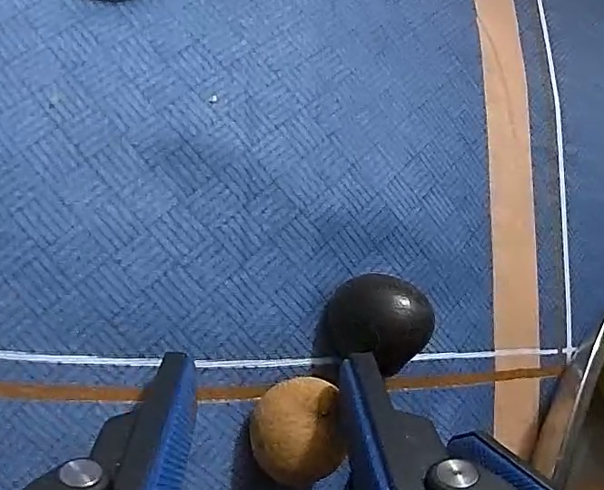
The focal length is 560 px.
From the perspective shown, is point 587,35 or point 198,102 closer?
point 198,102

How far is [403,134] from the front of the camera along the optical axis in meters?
0.167

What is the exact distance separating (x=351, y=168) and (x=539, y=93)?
4.09 inches

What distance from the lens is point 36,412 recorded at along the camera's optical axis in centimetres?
10.9

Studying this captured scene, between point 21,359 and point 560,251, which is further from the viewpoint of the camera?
point 560,251

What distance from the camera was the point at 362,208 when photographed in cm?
15.5

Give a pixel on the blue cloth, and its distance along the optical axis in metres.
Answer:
[74, 128], 0.121 metres

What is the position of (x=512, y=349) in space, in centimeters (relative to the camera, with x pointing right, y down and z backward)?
(7.2, 3.6, -17.9)

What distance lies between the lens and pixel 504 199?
7.30 inches

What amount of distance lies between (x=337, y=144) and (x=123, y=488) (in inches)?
4.27

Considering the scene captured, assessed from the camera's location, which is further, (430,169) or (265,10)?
(430,169)

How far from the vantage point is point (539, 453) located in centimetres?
16.5

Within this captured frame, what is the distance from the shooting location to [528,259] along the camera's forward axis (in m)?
0.188

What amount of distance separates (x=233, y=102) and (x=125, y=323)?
63mm

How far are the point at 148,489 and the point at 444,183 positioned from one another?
0.427 ft

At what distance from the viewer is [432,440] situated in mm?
93

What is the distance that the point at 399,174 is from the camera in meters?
0.164

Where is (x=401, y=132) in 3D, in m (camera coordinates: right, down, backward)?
(0.031, -0.034, -0.167)
